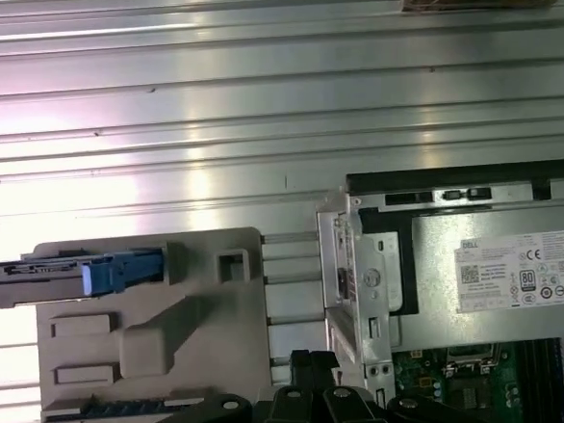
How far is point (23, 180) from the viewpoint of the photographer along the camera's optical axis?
1.237ft

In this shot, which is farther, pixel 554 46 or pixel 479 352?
pixel 554 46

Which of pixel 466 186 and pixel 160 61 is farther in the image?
pixel 160 61

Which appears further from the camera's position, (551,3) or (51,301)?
(551,3)

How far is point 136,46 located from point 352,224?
0.309m

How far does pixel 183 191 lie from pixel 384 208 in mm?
228

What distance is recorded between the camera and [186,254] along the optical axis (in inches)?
14.36

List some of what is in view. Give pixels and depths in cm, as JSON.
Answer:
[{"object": "disk", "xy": [86, 273], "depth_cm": 20.9}, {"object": "plate", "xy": [173, 332], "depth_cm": 25.6}]

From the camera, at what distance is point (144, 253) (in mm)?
301

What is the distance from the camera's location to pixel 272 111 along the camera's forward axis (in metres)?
0.382

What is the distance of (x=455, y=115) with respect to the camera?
38.4 centimetres

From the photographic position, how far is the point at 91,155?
0.379m

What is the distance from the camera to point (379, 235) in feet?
0.673

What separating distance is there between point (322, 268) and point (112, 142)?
0.241 m

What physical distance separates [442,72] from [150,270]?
0.337m

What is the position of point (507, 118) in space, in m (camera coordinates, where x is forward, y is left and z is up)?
(0.385, -0.230, 0.095)

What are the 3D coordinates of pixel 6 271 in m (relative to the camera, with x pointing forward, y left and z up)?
(0.217, 0.158, -0.034)

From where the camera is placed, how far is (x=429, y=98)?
1.263ft
